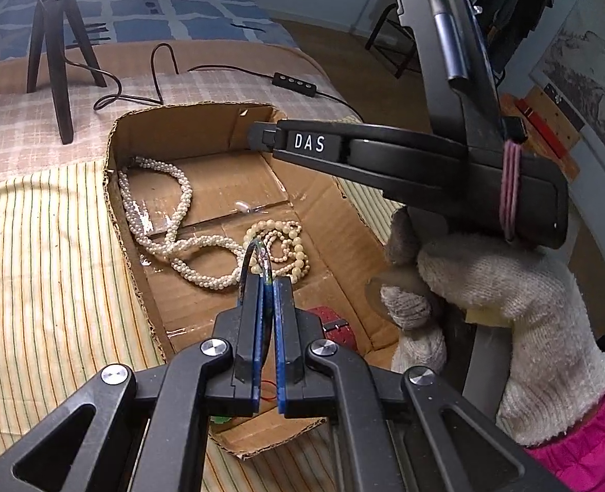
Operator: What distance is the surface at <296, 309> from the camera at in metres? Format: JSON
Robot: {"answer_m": 0.105}
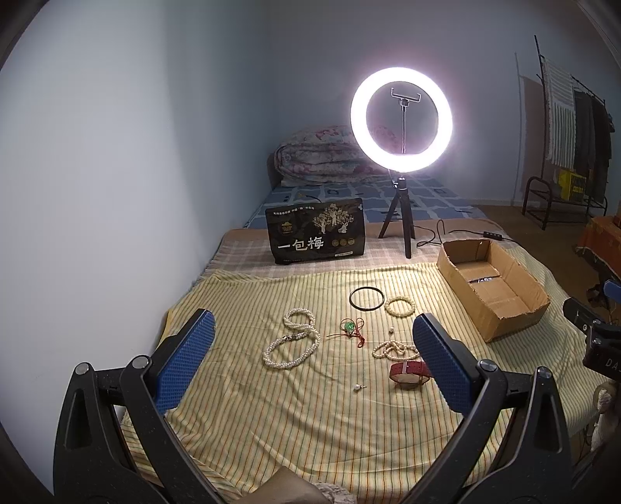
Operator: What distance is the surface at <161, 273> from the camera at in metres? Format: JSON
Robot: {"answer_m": 0.437}
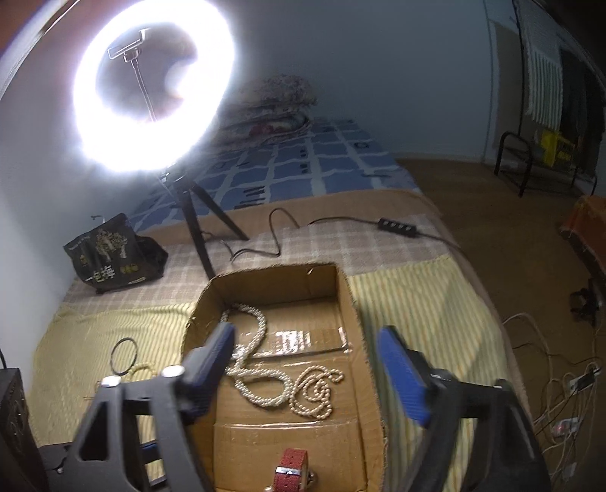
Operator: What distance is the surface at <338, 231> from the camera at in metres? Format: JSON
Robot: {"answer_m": 0.409}
